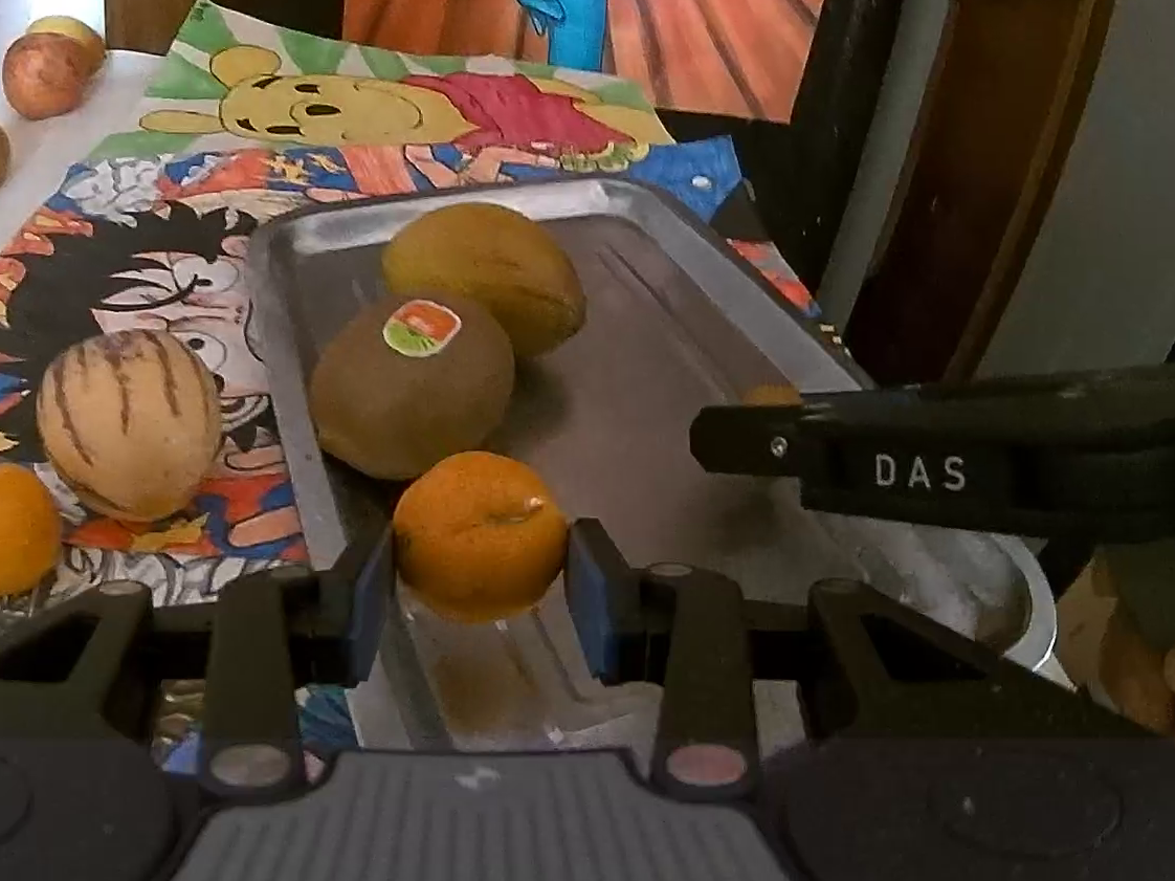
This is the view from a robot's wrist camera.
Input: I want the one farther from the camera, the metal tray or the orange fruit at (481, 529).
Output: It would be the metal tray.
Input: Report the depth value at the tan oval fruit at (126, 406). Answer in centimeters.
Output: Its depth is about 17.7 cm.
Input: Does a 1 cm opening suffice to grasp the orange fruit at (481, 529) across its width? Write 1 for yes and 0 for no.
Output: 0
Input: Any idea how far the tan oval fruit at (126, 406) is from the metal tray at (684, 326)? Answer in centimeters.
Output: approx 21.4 cm
